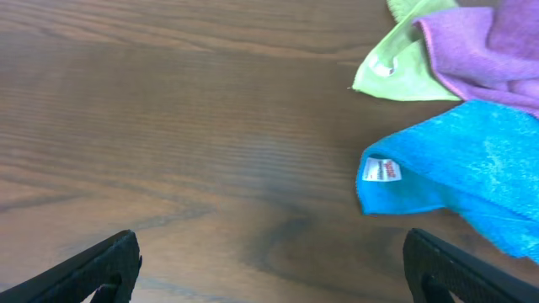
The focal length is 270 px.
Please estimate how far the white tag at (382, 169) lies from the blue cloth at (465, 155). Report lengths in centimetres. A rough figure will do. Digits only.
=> 7
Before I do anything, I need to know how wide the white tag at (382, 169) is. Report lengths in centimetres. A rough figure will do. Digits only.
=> 2
